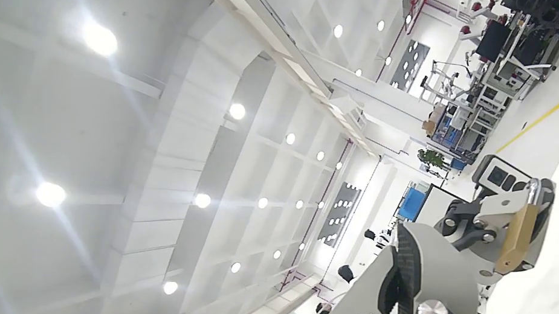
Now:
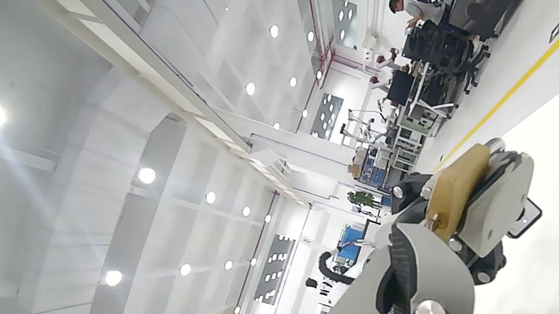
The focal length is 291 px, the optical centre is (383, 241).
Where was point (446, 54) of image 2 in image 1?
[552, 6]
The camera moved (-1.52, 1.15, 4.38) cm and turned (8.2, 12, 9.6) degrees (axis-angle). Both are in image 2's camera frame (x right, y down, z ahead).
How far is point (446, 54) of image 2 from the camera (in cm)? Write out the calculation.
Match in image 1: (552, 6)
Lens distortion: too large to triangulate
Depth by eye ≈ 392.8 cm
